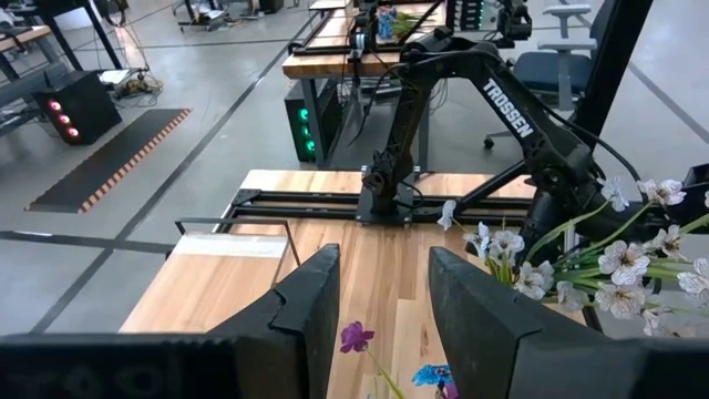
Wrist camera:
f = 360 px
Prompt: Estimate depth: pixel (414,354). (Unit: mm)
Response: 584 millimeters

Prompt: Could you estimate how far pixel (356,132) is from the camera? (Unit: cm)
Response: 255.7 centimeters

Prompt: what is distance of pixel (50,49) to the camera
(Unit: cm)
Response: 318.8 centimeters

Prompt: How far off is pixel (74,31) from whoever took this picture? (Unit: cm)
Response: 384.5 centimeters

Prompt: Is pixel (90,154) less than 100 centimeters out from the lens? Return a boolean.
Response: false

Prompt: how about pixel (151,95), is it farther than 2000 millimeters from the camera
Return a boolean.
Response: true

